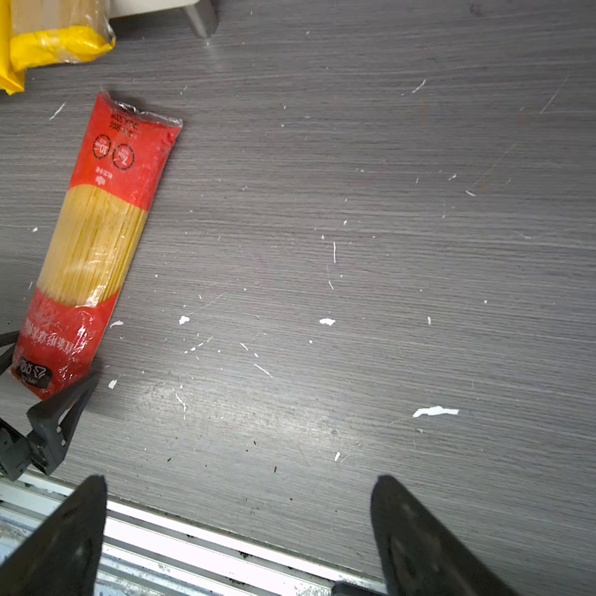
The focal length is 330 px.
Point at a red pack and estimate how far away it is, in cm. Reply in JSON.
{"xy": [128, 137], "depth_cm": 30.2}
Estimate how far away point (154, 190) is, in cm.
31.6
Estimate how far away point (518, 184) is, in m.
0.257
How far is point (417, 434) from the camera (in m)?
0.287
